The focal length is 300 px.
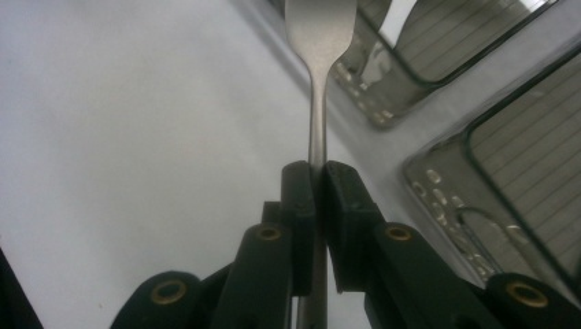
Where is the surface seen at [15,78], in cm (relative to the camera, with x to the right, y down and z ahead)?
(-19.8, -6.2, 21.4)

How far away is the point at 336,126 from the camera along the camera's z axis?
0.663ft

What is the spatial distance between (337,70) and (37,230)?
22.3 cm

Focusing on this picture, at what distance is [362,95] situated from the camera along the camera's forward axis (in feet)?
0.58

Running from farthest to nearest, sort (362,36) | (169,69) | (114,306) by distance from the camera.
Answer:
1. (169,69)
2. (114,306)
3. (362,36)

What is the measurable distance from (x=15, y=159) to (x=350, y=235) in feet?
0.80

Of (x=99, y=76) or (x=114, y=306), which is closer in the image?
(x=114, y=306)

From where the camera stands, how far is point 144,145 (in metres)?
0.20

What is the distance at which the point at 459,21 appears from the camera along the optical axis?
0.21 meters

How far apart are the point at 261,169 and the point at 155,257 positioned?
88 millimetres

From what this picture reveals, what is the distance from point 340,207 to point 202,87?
0.547ft

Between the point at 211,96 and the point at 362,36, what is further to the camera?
the point at 211,96

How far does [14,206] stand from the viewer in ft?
0.65

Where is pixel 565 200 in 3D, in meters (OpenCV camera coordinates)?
(0.176, 0.023, 0.189)

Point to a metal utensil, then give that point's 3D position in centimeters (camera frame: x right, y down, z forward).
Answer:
(318,41), at (0.8, -3.5, 8.4)

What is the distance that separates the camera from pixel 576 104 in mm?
198

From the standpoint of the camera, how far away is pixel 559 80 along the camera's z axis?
7.89 inches

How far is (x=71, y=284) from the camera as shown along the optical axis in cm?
19.0
